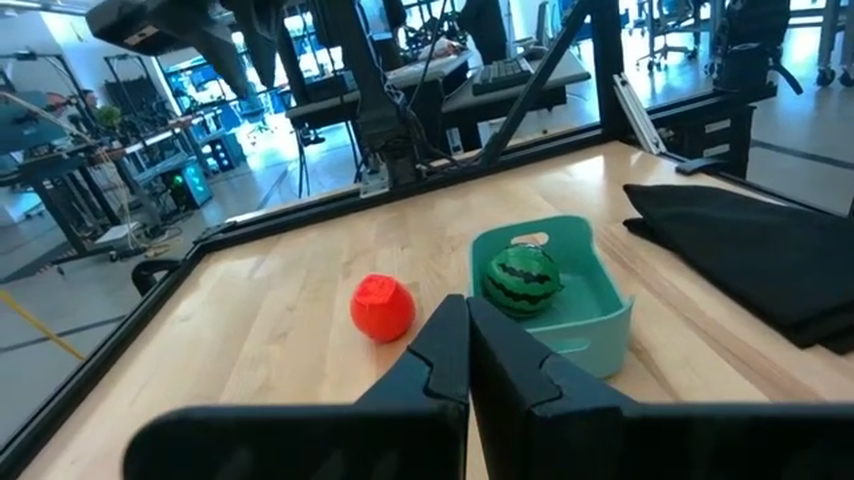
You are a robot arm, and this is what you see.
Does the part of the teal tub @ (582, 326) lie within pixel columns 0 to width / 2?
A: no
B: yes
A
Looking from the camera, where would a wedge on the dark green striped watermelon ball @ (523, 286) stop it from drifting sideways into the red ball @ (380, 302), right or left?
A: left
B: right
A
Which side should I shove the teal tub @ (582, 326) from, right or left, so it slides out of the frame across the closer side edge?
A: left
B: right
A
